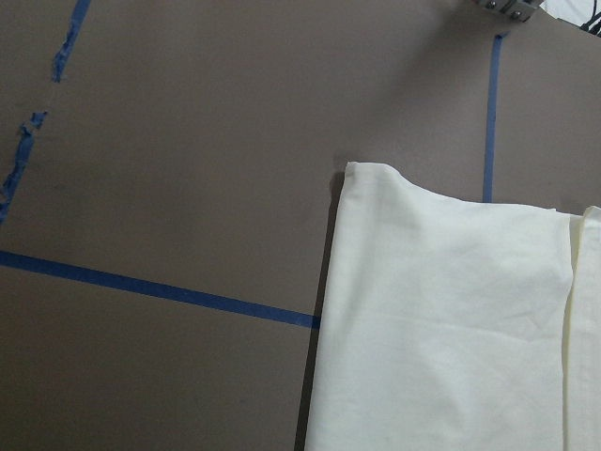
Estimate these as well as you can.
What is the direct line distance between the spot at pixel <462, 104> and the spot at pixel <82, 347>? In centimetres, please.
Looks like 40.6 cm.
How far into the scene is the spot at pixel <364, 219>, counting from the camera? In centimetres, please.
The camera is 38.7 cm from the spot at pixel <364, 219>.
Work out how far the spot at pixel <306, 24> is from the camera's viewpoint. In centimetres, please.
It's about 42.1 cm away.
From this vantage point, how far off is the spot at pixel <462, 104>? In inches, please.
About 17.6 in.
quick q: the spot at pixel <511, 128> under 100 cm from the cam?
Yes.
